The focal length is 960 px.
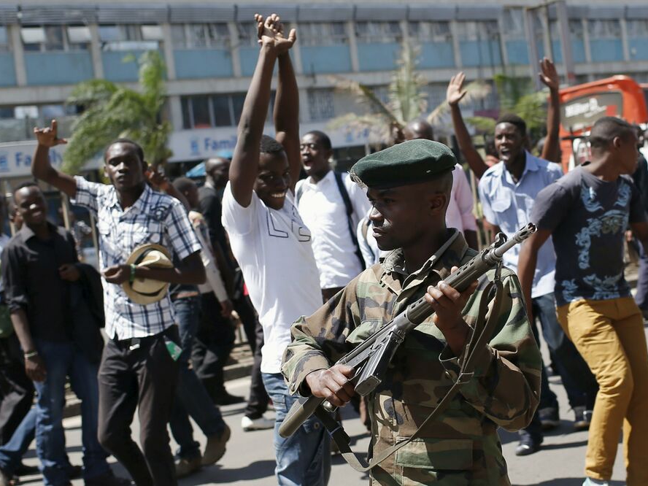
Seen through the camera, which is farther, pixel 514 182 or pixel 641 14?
pixel 641 14

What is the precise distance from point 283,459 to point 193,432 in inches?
139

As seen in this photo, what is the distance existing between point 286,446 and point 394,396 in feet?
4.15

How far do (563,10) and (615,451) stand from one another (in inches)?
534

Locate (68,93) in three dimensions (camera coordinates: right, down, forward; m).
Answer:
(-9.45, -5.56, 35.34)

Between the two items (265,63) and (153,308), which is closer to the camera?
(265,63)

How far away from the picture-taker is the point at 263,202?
4345 millimetres

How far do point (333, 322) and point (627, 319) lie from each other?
2.51 meters

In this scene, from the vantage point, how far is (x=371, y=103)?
32.9 meters

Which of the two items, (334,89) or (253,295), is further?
(334,89)

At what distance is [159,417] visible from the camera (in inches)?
195

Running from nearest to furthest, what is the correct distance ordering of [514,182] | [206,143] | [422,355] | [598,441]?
1. [422,355]
2. [598,441]
3. [514,182]
4. [206,143]

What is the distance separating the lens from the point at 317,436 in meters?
3.98

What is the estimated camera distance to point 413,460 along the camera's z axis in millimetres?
2726

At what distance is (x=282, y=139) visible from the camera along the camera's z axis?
4697mm

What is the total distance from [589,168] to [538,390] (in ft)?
9.26

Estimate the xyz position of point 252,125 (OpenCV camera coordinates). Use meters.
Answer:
(-0.30, -0.49, 3.97)

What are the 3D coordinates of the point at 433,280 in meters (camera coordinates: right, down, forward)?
(0.31, 0.11, 2.71)

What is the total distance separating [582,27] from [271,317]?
4823 cm

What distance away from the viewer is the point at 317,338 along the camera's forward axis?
9.75ft

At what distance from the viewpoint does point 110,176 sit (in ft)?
17.3

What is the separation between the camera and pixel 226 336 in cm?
834

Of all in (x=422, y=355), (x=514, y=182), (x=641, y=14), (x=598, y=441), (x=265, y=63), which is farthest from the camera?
(x=641, y=14)
